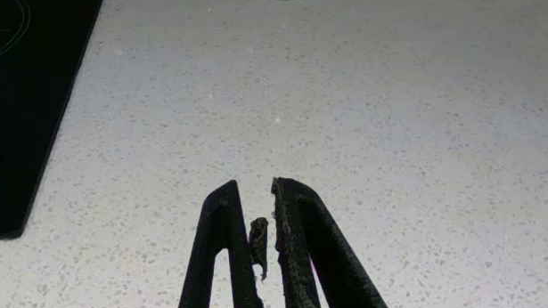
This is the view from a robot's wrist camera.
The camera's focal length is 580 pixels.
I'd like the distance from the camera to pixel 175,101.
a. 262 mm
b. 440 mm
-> b
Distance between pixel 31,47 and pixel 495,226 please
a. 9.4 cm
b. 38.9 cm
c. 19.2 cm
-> b
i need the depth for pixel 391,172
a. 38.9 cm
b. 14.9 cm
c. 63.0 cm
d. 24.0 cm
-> a
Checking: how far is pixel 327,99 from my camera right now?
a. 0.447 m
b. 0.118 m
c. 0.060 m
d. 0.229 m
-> a
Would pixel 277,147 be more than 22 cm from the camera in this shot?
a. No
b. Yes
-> b
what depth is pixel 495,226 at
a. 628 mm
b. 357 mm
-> b
